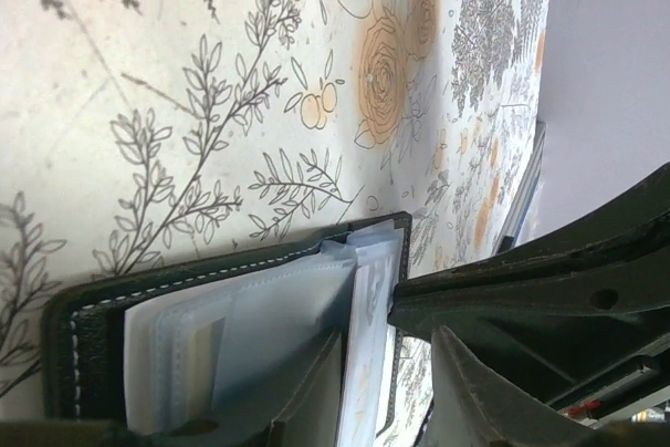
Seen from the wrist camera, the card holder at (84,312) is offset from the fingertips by 4.8 cm to the left.
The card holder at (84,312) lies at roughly 7.7 cm from the camera.
